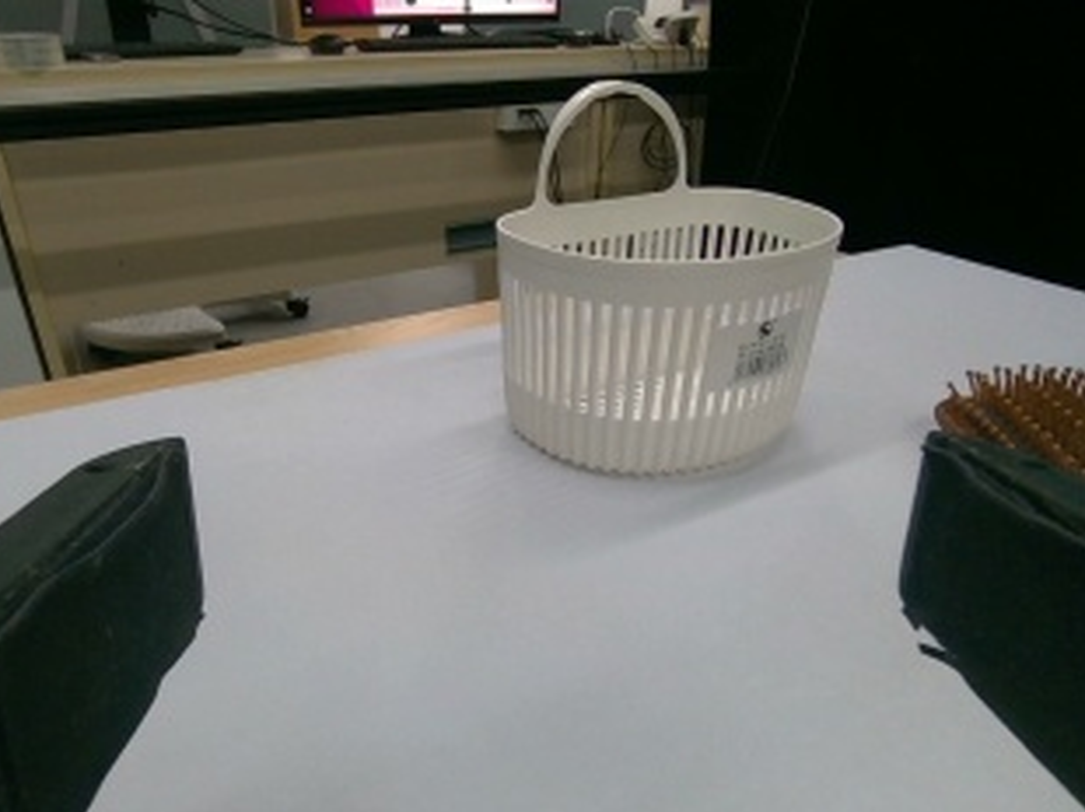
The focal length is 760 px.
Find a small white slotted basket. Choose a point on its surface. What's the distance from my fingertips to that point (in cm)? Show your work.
Where the fingertips would meet: pixel (534, 470), depth ~ 11.4 cm
Small white slotted basket: pixel (663, 288), depth ~ 29.5 cm
Forward = object depth - fingertip depth = 29.5 - 11.4 = 18.1 cm
Right of the fingertips ~ 6.5 cm
Down from the fingertips ~ -5.8 cm
Distance = sqrt(forward**2 + right**2 + down**2) = sqrt(18.1**2 + 6.5**2 + (-5.8)**2) = 20.1 cm
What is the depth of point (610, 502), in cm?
32.6
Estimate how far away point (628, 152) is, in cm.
178.2
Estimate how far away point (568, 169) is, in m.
1.720
